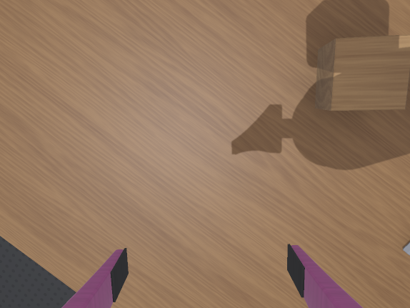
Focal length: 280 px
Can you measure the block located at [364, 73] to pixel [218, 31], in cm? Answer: 11.9 centimetres
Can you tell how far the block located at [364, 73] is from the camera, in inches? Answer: 7.4 inches
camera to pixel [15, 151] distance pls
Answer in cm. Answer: 28.9 centimetres
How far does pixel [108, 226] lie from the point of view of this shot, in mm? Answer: 292 millimetres
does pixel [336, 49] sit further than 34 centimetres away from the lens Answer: no
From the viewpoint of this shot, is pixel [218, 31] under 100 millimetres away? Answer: no
